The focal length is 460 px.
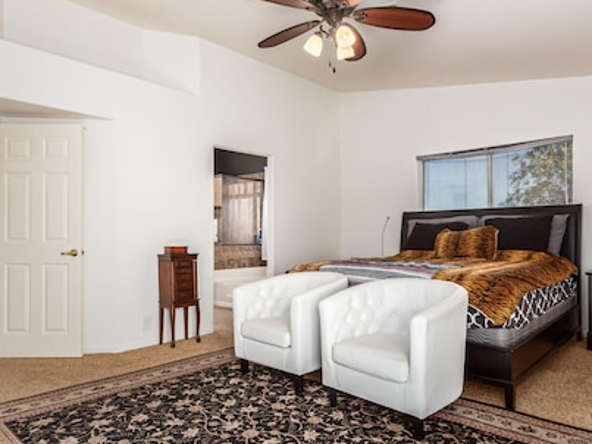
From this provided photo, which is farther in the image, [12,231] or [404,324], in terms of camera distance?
[12,231]

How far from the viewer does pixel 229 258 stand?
24.5 ft

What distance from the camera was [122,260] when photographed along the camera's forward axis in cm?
422

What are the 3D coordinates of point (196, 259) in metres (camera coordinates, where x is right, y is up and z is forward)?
(-0.97, -0.37, 4.49)

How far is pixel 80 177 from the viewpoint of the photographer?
4.07 metres

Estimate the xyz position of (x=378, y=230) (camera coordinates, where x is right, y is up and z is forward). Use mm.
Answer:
(1094, -111, 5953)

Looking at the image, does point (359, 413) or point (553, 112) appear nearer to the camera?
point (359, 413)

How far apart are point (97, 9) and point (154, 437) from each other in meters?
3.69

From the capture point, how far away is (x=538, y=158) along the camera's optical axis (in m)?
4.82

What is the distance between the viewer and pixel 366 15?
2.98 m

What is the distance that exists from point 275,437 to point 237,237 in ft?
18.2

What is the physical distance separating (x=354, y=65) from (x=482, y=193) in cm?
206

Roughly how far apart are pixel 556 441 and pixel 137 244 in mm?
3605

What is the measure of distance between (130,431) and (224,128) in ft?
10.7

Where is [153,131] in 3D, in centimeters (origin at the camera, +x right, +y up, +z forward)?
(-134, 85, 442)

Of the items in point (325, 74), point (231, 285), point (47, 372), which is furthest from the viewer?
point (231, 285)

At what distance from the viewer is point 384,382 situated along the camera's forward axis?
7.69 ft

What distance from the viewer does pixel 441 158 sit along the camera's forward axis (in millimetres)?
5534

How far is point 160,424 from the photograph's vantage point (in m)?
2.51

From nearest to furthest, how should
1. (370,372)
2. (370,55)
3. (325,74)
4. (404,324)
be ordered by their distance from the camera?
(370,372) → (404,324) → (370,55) → (325,74)

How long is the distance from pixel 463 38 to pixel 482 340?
103 inches

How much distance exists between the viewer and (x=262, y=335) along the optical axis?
3.08 m

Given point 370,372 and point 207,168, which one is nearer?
point 370,372
